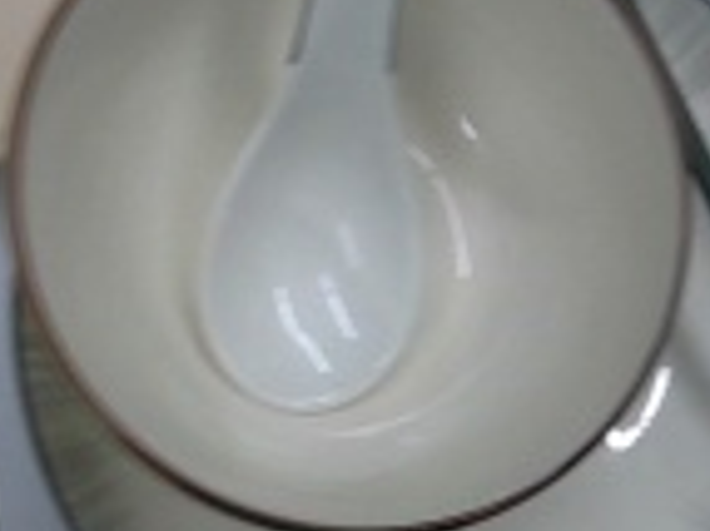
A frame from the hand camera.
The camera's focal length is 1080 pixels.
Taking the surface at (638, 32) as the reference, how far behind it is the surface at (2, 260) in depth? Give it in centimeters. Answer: Depth difference is 4.7 cm.
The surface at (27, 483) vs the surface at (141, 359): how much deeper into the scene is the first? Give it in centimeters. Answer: by 3.3 cm
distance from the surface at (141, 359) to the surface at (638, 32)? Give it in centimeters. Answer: ~10.5 cm
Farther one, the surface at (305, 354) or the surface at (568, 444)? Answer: Looks like the surface at (305, 354).
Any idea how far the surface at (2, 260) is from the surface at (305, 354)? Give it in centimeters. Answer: Around 7.1 cm, point to point.
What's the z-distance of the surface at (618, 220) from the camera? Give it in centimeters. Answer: It's about 19.9 cm away.
